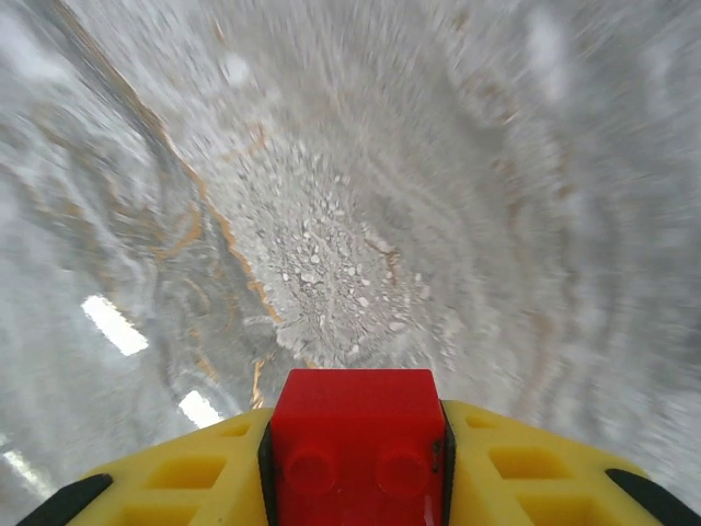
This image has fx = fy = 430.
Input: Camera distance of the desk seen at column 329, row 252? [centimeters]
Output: ~16 cm.
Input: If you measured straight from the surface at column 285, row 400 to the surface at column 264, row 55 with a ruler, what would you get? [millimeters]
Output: ~131 mm.
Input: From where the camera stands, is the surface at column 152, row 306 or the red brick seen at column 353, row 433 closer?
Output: The red brick seen at column 353, row 433.
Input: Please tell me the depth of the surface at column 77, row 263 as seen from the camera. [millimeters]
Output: ~170 mm.
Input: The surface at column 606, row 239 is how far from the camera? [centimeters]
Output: ~16 cm.
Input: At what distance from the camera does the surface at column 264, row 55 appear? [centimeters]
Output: ~16 cm.
